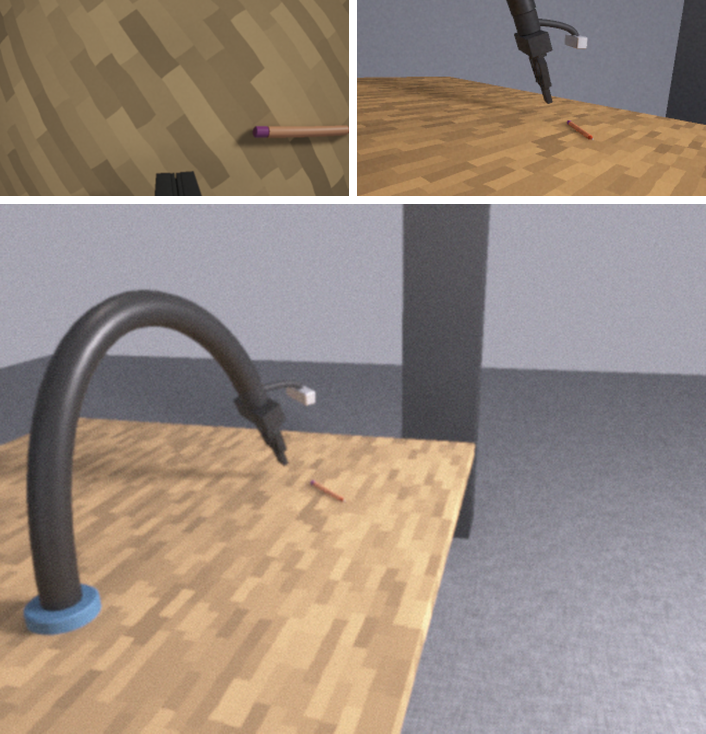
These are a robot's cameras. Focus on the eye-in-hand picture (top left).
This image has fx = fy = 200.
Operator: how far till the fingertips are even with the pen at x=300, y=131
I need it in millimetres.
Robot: 19
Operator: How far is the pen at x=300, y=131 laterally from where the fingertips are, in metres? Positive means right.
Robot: 0.102
